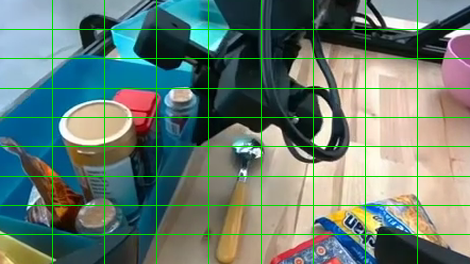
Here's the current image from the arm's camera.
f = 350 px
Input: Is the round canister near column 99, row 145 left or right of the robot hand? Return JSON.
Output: {"value": "left"}
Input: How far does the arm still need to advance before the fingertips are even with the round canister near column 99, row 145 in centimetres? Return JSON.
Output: {"value_cm": 16.2}
